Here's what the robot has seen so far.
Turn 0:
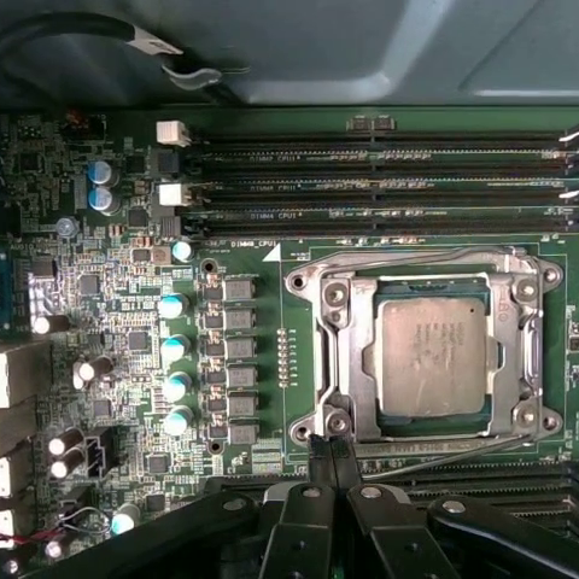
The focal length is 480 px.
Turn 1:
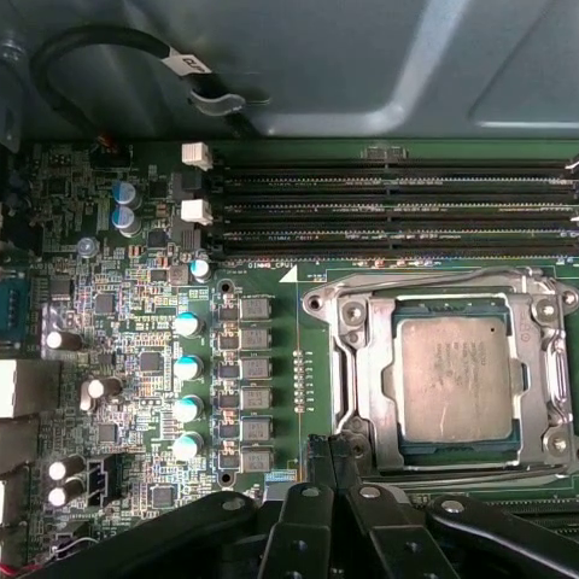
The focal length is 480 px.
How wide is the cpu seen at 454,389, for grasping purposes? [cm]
About 4.1 cm, judging by the image.
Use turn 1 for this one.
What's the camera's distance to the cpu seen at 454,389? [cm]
It's roughly 16.5 cm from the lens.
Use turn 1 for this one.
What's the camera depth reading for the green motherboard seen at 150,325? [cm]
Its depth is about 17.3 cm.
